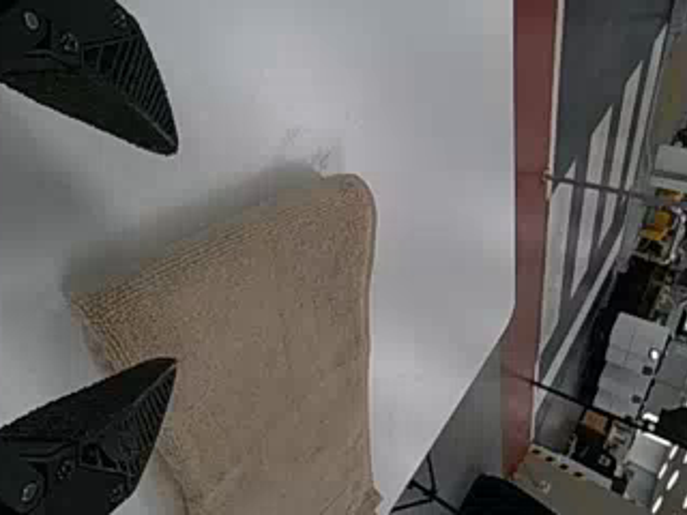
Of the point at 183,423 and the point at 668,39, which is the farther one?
the point at 668,39

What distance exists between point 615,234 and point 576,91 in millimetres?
3706

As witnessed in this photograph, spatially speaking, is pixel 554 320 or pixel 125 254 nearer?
pixel 125 254

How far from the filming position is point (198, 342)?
250 mm

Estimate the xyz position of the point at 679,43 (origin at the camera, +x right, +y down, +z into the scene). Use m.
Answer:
(4.243, -2.701, 5.702)

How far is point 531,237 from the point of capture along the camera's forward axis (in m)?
3.422

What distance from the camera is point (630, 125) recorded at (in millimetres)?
4892

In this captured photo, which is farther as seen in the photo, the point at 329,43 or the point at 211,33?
the point at 329,43

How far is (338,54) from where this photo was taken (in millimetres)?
289

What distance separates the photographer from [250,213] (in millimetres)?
254

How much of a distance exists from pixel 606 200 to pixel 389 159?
18.220 feet

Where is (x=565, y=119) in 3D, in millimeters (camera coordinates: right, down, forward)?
(1573, -982, 3236)

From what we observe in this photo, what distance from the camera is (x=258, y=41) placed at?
0.244m

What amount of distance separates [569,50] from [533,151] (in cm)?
68.5

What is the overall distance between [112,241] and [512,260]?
1.915 ft

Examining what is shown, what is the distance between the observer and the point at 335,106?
0.302 metres

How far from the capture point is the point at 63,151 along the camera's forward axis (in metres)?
0.190
